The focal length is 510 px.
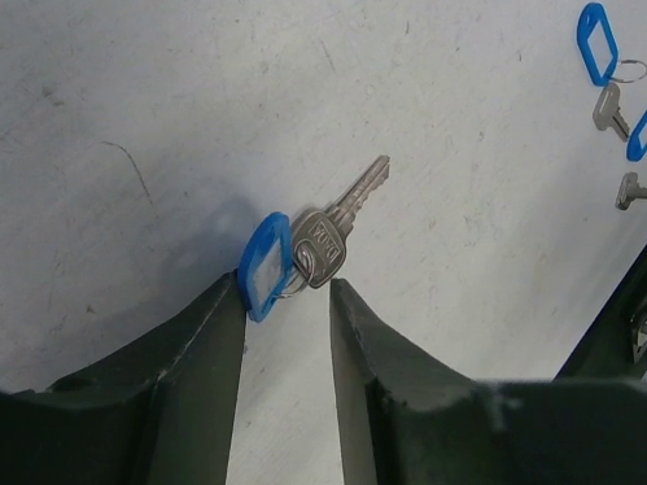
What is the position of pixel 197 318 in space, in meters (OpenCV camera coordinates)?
(-0.026, 0.016, 0.106)

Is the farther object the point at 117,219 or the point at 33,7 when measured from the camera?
the point at 117,219

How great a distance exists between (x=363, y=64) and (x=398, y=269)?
0.082 m

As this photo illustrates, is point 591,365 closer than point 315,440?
No

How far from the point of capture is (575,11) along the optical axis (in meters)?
0.234

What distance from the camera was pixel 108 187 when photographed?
0.123 meters

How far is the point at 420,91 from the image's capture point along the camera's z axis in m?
0.184

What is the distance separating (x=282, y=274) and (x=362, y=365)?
0.081m

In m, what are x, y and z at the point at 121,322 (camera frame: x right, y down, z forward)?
(-0.055, 0.021, 0.136)

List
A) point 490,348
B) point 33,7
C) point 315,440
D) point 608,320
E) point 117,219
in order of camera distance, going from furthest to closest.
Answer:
point 608,320, point 490,348, point 315,440, point 117,219, point 33,7

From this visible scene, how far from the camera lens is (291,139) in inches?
6.05

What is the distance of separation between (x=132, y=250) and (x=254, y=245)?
3.5 centimetres

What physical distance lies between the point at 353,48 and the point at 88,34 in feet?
0.263

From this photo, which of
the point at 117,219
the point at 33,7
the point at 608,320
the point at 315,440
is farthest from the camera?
the point at 608,320

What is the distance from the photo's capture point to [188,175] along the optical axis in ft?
0.446

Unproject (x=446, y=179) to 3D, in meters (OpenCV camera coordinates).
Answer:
(0.050, -0.026, 0.209)

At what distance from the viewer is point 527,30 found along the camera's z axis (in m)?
0.215

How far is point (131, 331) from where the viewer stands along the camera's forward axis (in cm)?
13.8

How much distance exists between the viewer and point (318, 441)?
205 millimetres

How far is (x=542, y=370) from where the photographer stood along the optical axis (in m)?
0.329

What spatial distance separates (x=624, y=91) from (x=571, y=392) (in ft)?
1.025

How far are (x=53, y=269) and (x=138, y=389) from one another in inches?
2.56
